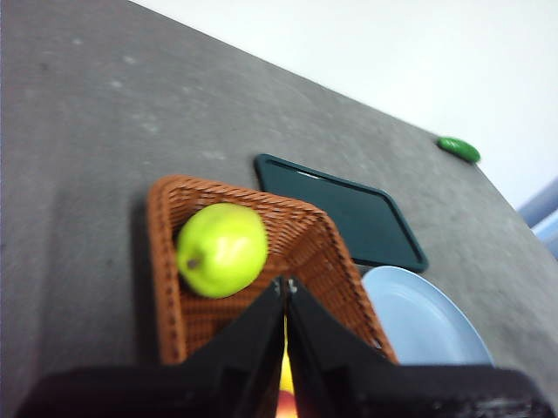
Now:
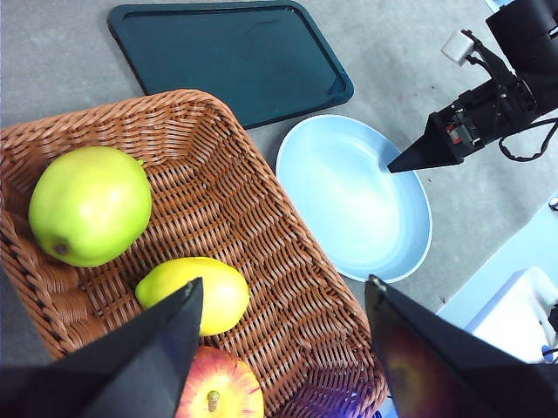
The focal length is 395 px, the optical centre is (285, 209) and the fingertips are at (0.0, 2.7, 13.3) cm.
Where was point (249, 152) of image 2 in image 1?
[346, 259]
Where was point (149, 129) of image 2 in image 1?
[271, 220]
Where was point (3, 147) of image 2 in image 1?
[179, 186]
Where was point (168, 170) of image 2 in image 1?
[269, 261]
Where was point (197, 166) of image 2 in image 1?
[293, 266]
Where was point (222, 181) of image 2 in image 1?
[313, 282]
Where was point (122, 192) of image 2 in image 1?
[251, 239]
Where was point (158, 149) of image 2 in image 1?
[270, 240]
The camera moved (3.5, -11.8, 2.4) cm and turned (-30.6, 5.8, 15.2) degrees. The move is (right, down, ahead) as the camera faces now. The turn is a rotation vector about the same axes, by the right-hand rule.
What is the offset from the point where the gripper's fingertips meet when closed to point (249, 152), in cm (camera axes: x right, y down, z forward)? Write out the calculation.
Same point in image 1: (346, 259)
Lens distortion: small
With the camera's turn undone = (346, 259) rotated by (30.6, -5.8, -15.2) degrees = (290, 27)
Parallax in y = 27 - 152 = -125 px
Pixels from centre = 27 - 209 = -182 px
Depth = (focal length * move down - pixels from centre * move ahead) / parallax = (395 * (-11.8) - (-182) * 2.4) / (-125) = (-4661 - (-436.8)) / (-125) = -4224.2 / (-125) = 33.8 cm
Right of the camera = (x - centre x) * depth / focal length = (249 - 285) * 33.8 / 395 = -3.1 cm
Down from the camera = (y - centre y) * depth / focal length = (152 - 209) * 33.8 / 395 = -4.9 cm
Offset = (right, down, depth) - fingertips = (-3.1, -4.9, 33.8) - (0.0, 2.7, 13.3) = (-3.1, -7.6, 20.5) cm
Would closing now pinch that exact spot? no
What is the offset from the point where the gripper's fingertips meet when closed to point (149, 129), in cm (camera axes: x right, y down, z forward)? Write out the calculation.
Same point in image 1: (271, 220)
Lens distortion: small
With the camera's turn undone = (271, 220) rotated by (30.6, -5.8, -15.2) degrees = (198, 2)
Parallax in y = 2 - 129 = -127 px
Pixels from centre = 2 - 209 = -207 px
Depth = (focal length * move down - pixels from centre * move ahead) / parallax = (395 * (-11.8) - (-207) * 2.4) / (-127) = (-4661 - (-496.8)) / (-127) = -4164.2 / (-127) = 32.8 cm
Right of the camera = (x - centre x) * depth / focal length = (149 - 285) * 32.8 / 395 = -11.3 cm
Down from the camera = (y - centre y) * depth / focal length = (129 - 209) * 32.8 / 395 = -6.6 cm
Offset = (right, down, depth) - fingertips = (-11.3, -6.6, 32.8) - (0.0, 2.7, 13.3) = (-11.3, -9.3, 19.5) cm
Would closing now pinch that exact spot? no
